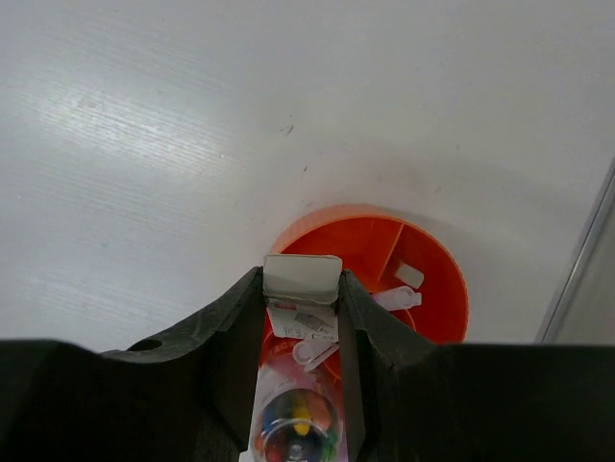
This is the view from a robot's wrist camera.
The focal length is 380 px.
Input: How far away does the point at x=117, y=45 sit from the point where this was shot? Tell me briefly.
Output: Depth: 300 mm.
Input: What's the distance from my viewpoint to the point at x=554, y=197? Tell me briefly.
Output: About 346 mm from the camera.
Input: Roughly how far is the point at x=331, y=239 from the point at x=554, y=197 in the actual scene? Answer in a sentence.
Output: I get 224 mm.
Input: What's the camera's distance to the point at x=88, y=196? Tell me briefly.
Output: Close to 319 mm.
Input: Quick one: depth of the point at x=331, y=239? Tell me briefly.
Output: About 280 mm.
